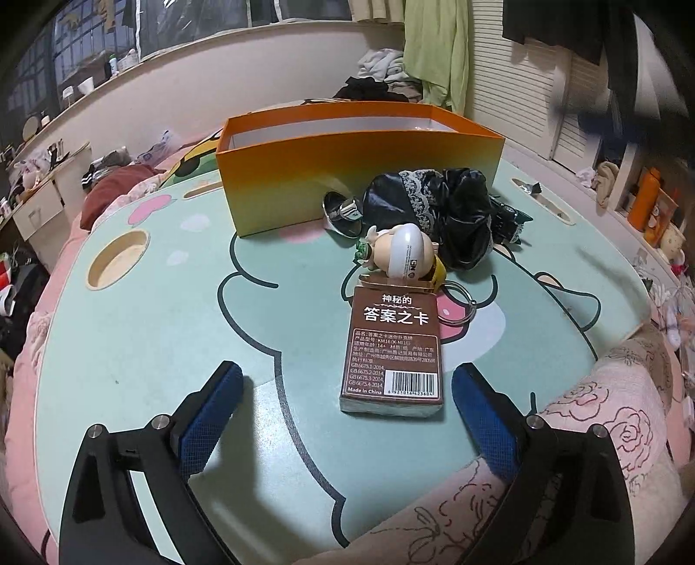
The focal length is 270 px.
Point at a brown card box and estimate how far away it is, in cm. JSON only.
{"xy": [393, 348], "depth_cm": 10.6}
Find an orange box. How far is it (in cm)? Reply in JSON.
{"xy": [348, 170], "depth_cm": 17.3}
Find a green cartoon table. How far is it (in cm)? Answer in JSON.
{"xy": [152, 304], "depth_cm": 14.2}
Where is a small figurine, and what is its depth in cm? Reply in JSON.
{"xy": [402, 252], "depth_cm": 12.8}
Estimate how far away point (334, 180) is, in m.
0.17
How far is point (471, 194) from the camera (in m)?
0.13
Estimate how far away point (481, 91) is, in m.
0.81
